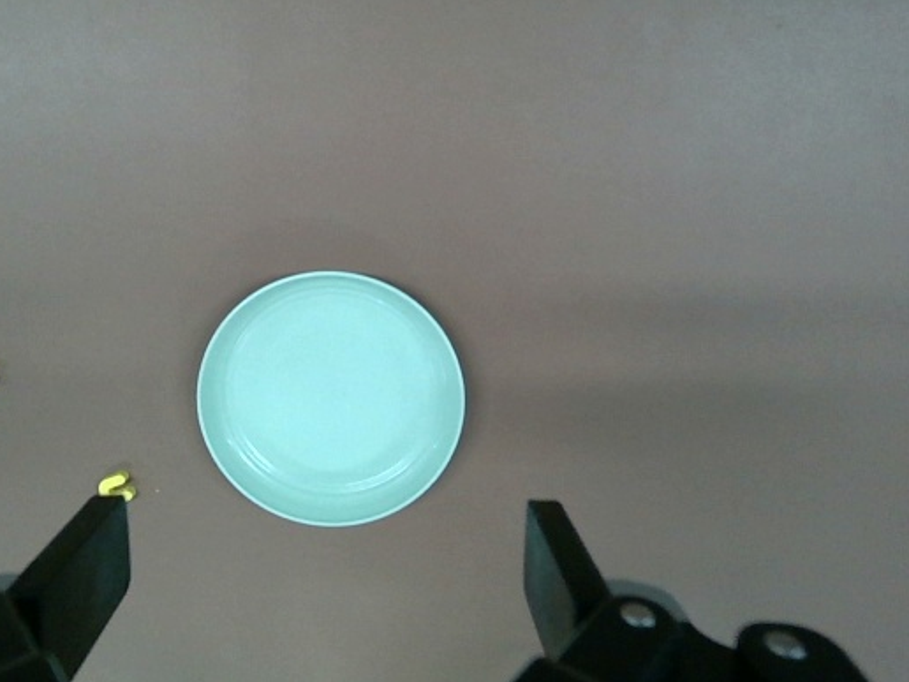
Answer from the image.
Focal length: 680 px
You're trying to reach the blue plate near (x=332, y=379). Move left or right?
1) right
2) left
2

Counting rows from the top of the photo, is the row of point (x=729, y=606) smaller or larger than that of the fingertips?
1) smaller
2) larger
2

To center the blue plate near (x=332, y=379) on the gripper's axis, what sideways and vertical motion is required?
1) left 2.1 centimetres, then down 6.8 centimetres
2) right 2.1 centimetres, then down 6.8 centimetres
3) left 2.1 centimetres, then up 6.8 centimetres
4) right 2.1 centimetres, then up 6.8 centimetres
1

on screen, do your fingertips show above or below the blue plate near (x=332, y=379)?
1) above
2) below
2

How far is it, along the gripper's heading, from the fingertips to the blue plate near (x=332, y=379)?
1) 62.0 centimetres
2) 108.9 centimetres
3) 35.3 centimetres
3

